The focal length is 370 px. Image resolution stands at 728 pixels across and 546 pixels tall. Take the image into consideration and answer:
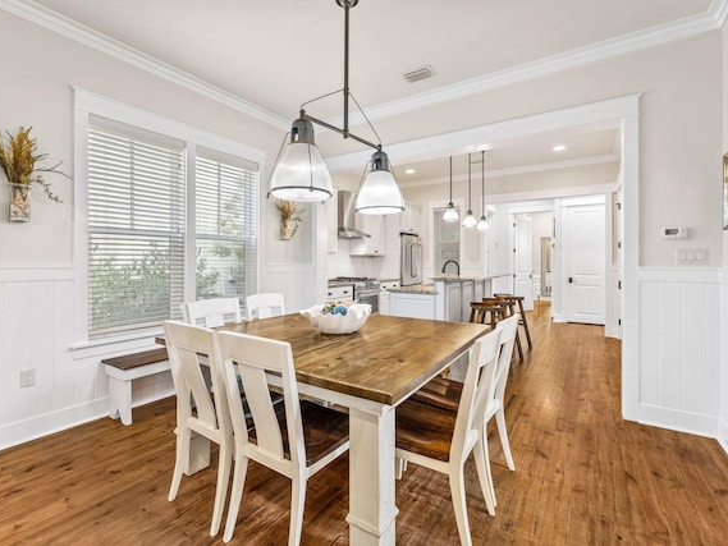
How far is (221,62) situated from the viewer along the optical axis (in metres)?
2.98

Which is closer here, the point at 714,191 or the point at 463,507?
the point at 463,507

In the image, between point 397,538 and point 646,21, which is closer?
point 397,538

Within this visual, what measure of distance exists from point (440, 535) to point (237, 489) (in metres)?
0.87

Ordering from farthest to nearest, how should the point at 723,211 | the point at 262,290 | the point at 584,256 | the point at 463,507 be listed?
the point at 584,256 > the point at 262,290 > the point at 723,211 > the point at 463,507

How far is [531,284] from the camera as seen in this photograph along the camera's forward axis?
838 cm

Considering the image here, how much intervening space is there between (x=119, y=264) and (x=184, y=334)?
1.76m

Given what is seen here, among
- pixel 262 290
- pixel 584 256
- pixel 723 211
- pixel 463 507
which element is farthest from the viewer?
pixel 584 256

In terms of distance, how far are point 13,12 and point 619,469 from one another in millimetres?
4494

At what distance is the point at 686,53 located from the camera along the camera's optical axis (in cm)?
254

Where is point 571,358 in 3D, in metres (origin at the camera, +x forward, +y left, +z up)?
(4.32, -2.40, -0.99)

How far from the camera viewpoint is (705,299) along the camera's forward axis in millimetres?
2480

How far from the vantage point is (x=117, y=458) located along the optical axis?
7.08 ft

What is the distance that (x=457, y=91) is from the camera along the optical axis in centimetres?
336

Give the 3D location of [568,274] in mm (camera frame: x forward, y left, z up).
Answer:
(6730, -3690, -25)

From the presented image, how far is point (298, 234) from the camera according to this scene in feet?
14.9

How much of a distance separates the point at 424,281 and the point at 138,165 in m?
5.34

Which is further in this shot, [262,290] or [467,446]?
[262,290]

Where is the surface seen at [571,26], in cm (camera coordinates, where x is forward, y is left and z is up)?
(254, -141, 168)

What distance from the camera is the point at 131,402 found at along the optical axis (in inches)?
105

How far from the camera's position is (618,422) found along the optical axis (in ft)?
8.69

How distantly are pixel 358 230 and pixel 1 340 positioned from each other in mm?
4291

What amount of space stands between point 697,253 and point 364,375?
2577 mm
